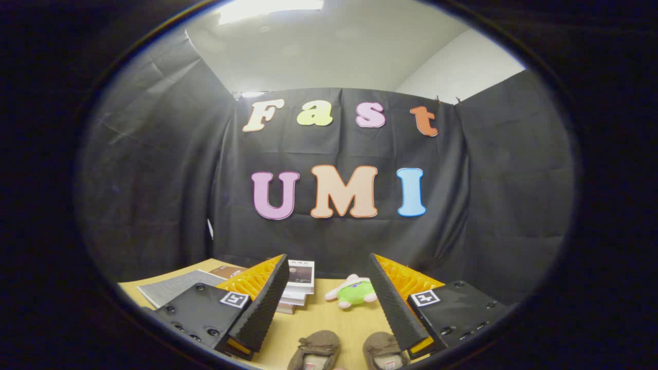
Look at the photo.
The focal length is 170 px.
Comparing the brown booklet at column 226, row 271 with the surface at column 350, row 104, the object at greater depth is the surface at column 350, row 104.
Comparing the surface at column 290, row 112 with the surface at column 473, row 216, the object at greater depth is the surface at column 290, row 112.
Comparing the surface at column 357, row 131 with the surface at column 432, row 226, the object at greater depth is the surface at column 357, row 131.
